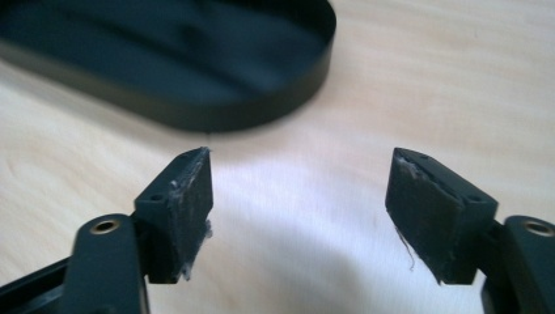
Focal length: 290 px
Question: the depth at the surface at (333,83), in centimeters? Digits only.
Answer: 19.4

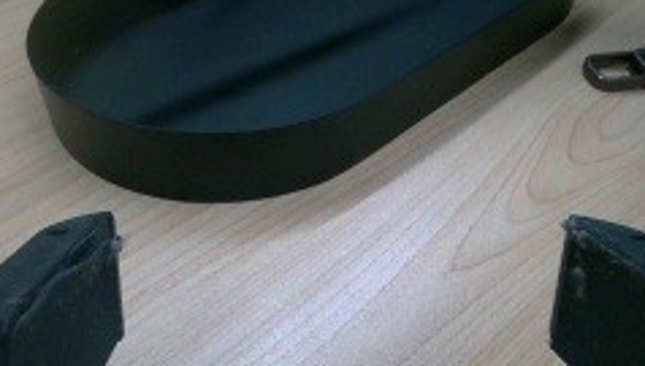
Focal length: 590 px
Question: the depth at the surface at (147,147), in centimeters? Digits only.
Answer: 18.8

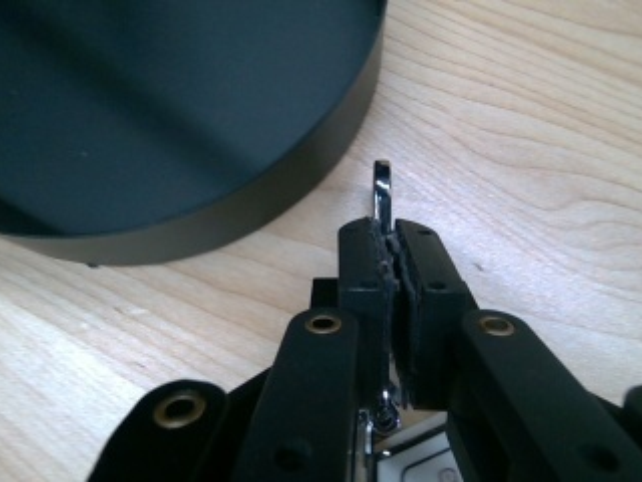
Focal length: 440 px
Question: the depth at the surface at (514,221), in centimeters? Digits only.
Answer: 12.4

